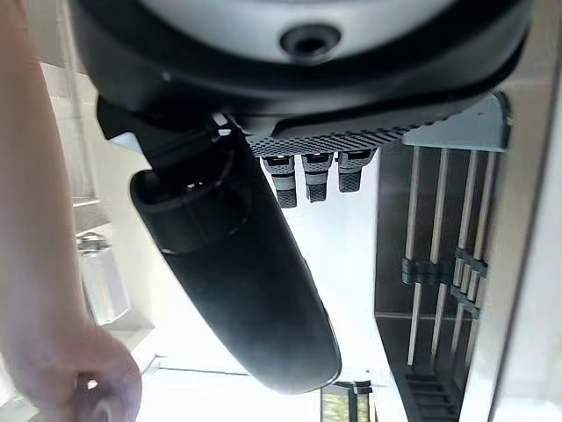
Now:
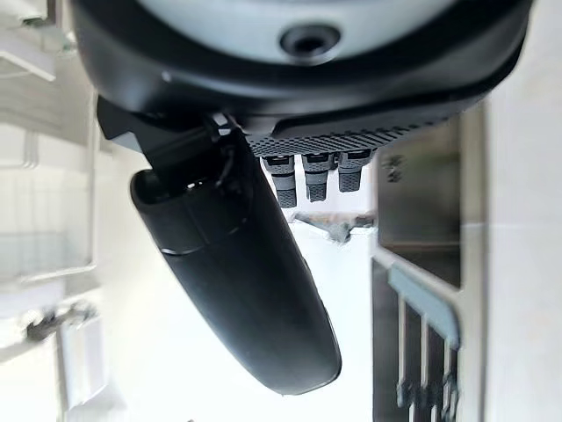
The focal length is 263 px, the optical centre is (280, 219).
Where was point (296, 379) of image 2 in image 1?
moved
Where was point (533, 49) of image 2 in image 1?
out of view
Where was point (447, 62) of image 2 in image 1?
on the gripper
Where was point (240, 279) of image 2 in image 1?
on the gripper
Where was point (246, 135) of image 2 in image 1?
on the gripper
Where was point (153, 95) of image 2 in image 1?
on the gripper
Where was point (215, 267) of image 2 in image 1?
on the gripper
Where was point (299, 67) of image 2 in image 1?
on the gripper
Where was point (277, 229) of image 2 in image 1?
on the gripper
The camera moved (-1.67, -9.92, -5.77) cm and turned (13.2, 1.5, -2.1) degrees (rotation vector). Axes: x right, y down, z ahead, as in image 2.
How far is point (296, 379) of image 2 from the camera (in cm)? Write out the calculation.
In image 1: it moved, so can't triangulate
Depth ≈ 9.3 cm
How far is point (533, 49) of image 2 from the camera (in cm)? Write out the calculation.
In image 1: out of view, so can't triangulate
Depth ≈ 13.5 cm
